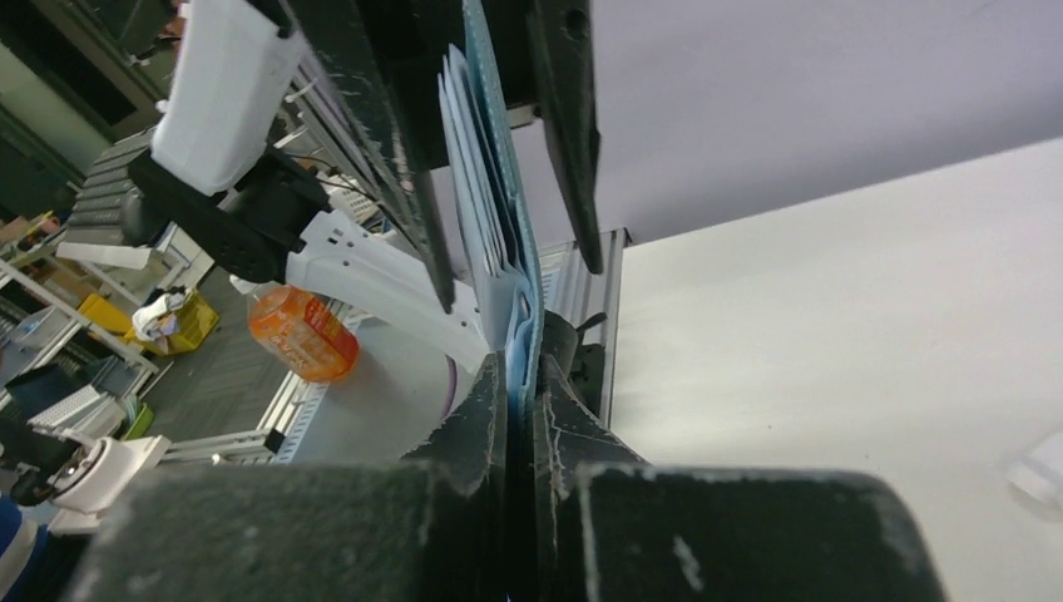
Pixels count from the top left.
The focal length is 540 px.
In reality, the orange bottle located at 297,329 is 9.8 cm wide.
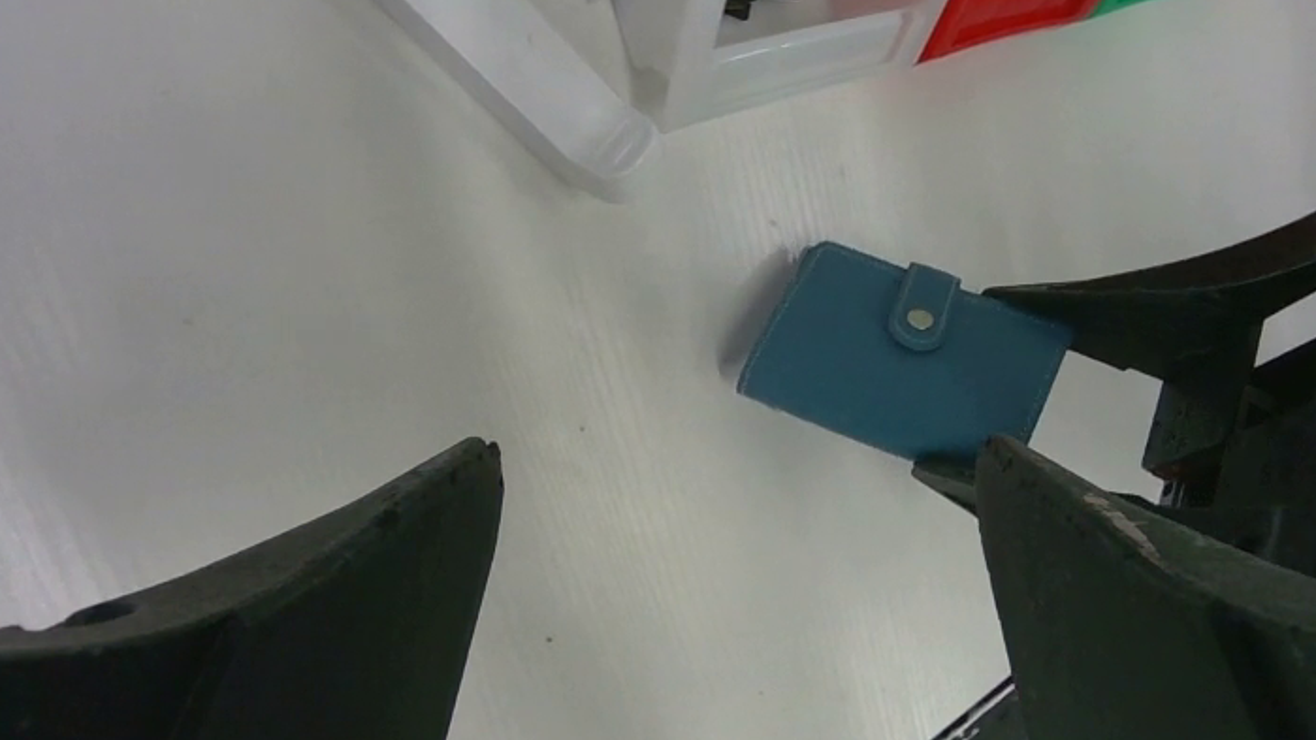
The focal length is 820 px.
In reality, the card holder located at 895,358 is 7.1 cm wide.
